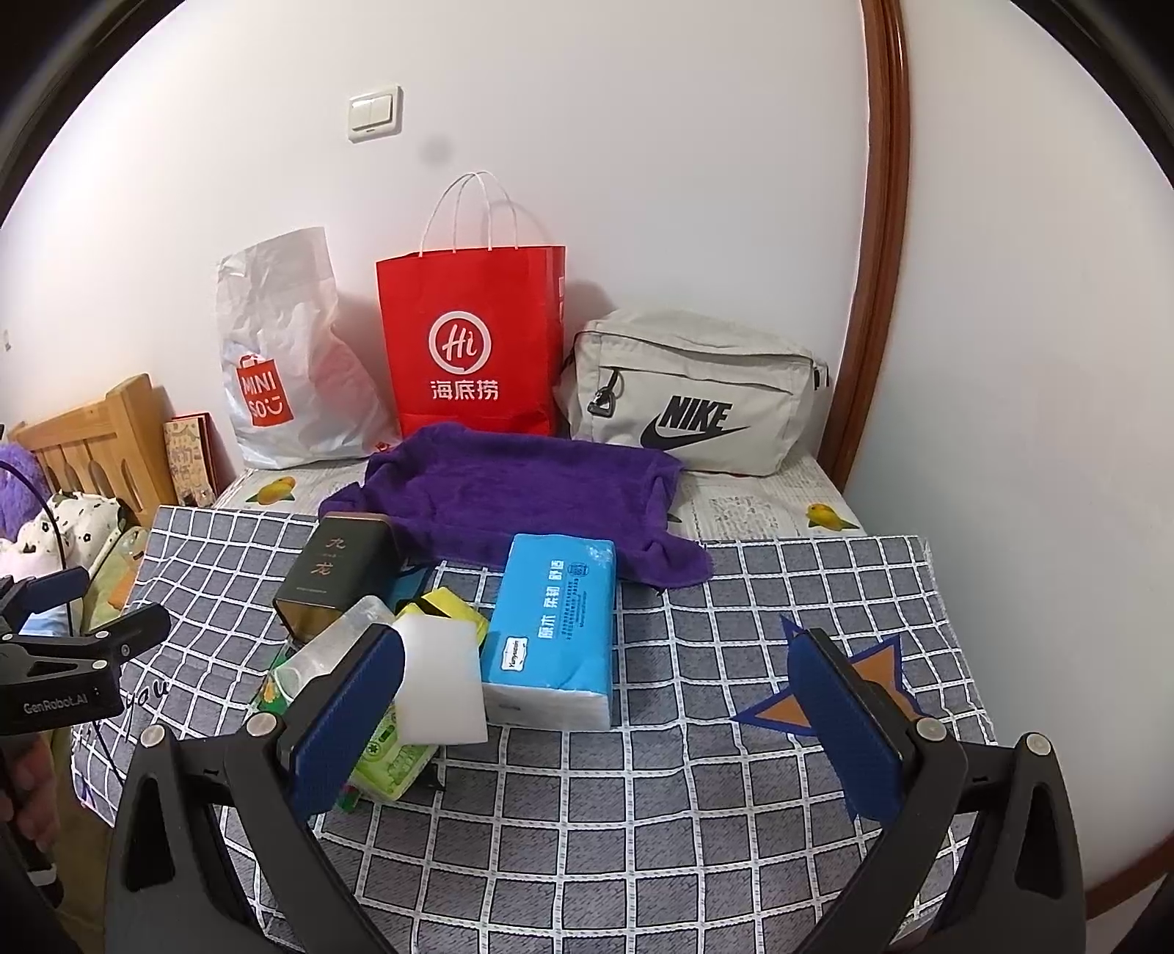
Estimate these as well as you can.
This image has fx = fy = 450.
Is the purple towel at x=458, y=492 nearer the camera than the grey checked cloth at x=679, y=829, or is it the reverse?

grey checked cloth

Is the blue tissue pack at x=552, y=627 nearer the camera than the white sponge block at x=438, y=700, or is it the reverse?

white sponge block

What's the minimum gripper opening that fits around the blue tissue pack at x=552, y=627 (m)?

0.087

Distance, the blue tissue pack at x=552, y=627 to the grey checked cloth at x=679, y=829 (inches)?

6.4

